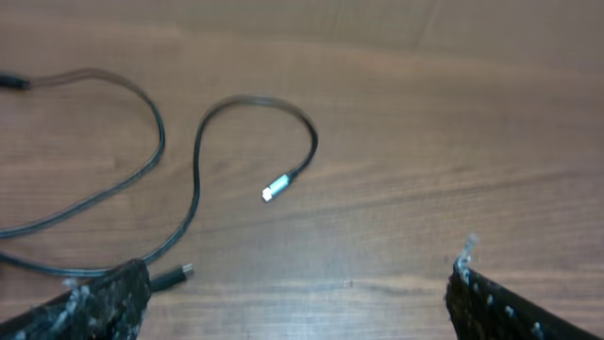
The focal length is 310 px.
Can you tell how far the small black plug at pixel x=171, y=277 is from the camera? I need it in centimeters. 22.0 cm
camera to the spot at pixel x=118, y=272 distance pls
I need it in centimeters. 8.1 cm
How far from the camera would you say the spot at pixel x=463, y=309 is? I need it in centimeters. 8.6 cm
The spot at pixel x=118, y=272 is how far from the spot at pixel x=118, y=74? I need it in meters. 0.350 m
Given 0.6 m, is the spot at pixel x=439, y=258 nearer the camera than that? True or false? true
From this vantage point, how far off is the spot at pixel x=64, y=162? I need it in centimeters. 27.1 cm
